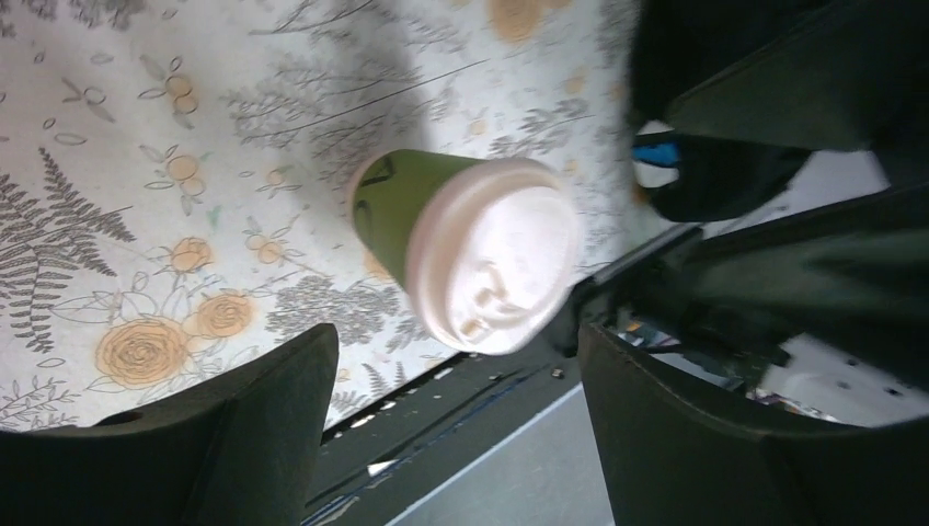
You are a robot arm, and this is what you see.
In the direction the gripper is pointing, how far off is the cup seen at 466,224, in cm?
I'd say 4.5 centimeters.
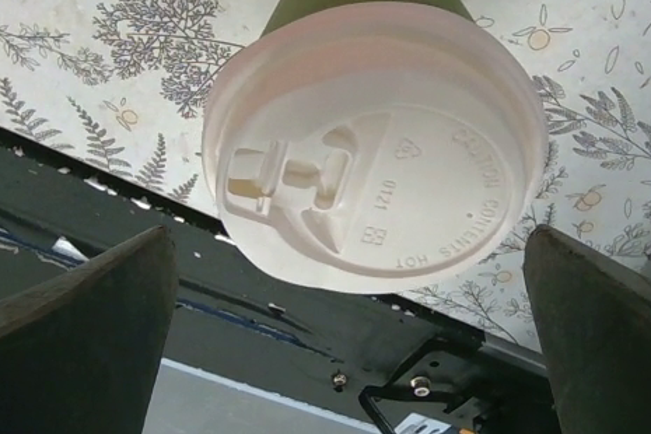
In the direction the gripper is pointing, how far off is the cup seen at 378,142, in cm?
I'd say 1.5 centimeters.
